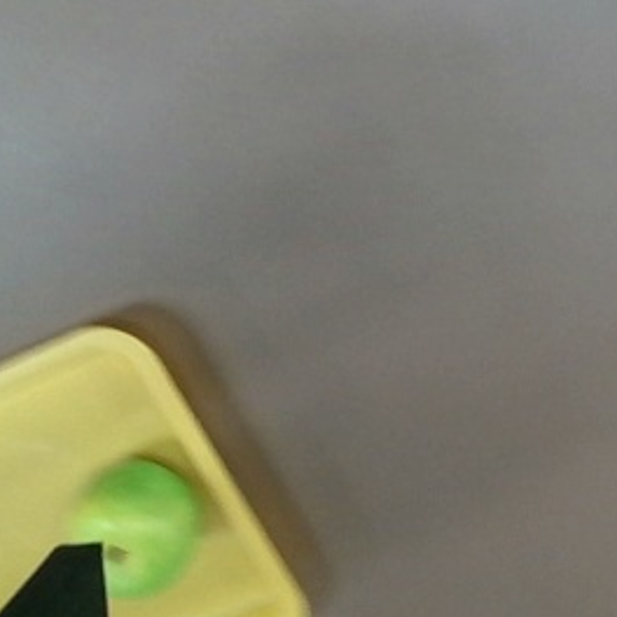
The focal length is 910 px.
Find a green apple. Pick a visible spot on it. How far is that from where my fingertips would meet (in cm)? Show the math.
Where the fingertips would meet: pixel (373, 557), depth ≈ 16.4 cm
Green apple: pixel (139, 510), depth ≈ 55.0 cm
Ahead = object depth - fingertip depth = 55.0 - 16.4 = 38.6 cm
Right of the fingertips ≈ -16.9 cm
Down from the fingertips ≈ 11.3 cm
Distance = sqrt(ahead^2 + right^2 + down^2) = sqrt(38.6^2 + (-16.9)^2 + 11.3^2) = 43.6 cm
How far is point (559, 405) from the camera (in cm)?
59.5
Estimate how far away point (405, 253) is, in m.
0.566
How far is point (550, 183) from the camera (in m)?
0.551
